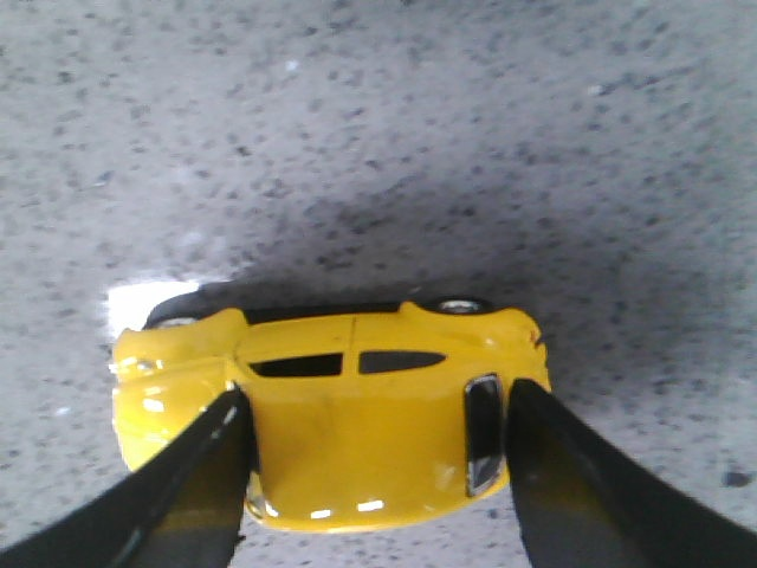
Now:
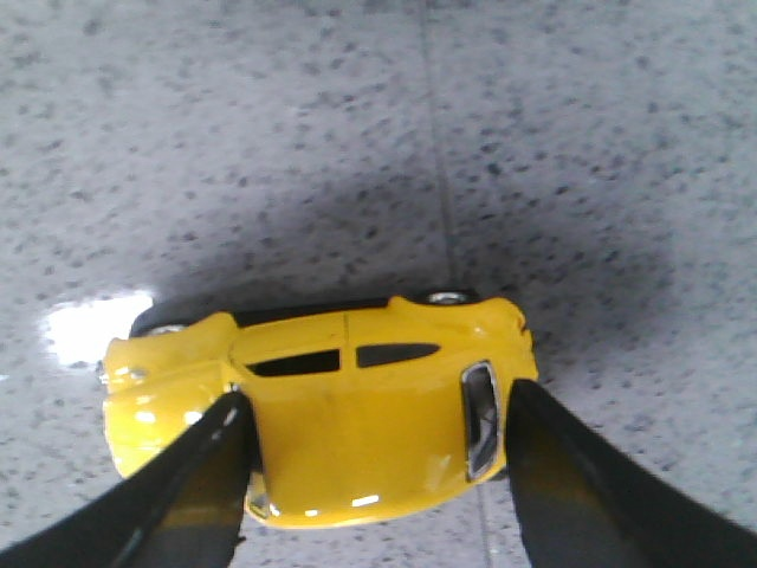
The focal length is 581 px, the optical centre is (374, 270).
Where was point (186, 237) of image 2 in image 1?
[468, 211]
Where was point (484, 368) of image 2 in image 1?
moved
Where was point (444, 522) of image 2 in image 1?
hidden
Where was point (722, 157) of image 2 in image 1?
out of view
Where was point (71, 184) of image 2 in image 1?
[368, 151]
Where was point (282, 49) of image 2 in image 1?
[593, 27]
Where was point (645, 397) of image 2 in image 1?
out of view
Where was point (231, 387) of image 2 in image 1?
moved
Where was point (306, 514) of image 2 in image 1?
moved
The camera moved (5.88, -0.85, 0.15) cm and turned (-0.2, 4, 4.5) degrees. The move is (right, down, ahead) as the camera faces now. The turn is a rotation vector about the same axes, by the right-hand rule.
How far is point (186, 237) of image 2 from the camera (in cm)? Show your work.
In image 1: (468, 211)
Lens distortion: small
Without the rotation = (468, 211) rotated by (0.2, -4, -4.5) degrees = (422, 204)
Parallax in x = 422 - 186 = 236 px
Pixels from centre = 422 - 374 = 48 px
Depth = (focal length * move right - pixels from centre * move ahead) / parallax = (581 * 5.88 - 48 * 0.15) / 236 = (3416.28 - 7.2) / 236 = 3409.08 / 236 = 14.4 cm
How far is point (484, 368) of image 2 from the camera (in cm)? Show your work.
In image 1: it moved, so can't triangulate
Depth ≈ 11.4 cm
